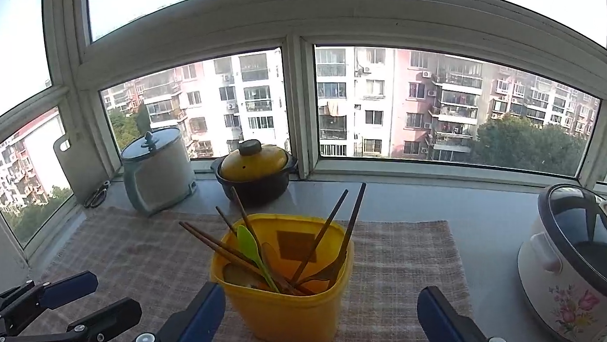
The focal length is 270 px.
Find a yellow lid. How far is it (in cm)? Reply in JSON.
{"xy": [253, 160], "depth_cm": 53.7}
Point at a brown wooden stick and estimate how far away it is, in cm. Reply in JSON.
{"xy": [317, 240], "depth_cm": 31.1}
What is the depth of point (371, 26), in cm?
42.0
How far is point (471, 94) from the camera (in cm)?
52.3
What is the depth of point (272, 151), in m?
0.567
